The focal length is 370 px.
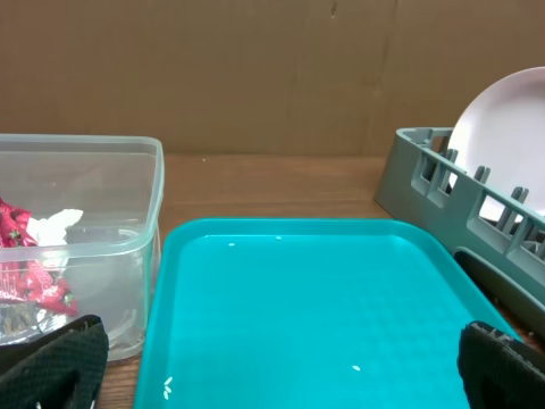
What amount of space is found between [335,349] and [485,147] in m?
0.34

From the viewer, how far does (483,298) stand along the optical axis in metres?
0.34

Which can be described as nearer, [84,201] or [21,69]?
[84,201]

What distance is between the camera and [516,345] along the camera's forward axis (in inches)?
2.96

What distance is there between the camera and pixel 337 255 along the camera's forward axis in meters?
0.40

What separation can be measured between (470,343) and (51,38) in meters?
0.58

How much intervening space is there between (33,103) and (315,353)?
0.51 metres

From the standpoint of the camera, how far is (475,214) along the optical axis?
0.38m

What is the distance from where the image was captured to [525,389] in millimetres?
69

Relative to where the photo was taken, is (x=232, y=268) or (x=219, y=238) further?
(x=219, y=238)

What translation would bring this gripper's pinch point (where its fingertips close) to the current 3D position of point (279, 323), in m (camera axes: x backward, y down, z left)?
(-0.215, 0.066, -0.004)

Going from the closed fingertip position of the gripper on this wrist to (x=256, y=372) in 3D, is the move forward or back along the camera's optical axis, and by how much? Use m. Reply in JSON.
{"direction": "forward", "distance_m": 0.174}

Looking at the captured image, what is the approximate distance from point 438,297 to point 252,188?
27.9 cm

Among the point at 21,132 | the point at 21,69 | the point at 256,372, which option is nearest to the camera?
the point at 256,372

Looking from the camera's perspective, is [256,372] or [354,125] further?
[354,125]

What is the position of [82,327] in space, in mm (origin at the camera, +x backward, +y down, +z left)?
(-86, 29, 44)

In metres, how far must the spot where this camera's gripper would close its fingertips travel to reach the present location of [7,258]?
0.18

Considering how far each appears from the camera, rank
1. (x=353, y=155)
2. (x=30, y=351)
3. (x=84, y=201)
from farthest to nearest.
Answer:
(x=353, y=155) → (x=84, y=201) → (x=30, y=351)

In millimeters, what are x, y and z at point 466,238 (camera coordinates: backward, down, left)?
(-384, 36, -206)

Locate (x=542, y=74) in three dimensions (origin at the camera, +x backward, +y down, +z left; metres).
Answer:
(-0.403, -0.147, -0.305)

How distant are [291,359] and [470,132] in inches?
14.98

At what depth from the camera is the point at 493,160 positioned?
453 millimetres

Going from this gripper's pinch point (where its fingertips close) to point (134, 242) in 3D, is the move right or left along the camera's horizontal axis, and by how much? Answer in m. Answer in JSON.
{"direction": "left", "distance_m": 0.085}

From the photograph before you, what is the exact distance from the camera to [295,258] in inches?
15.25

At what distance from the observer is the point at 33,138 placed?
346 mm

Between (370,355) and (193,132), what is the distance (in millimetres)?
431

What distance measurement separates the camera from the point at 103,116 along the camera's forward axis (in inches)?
21.82
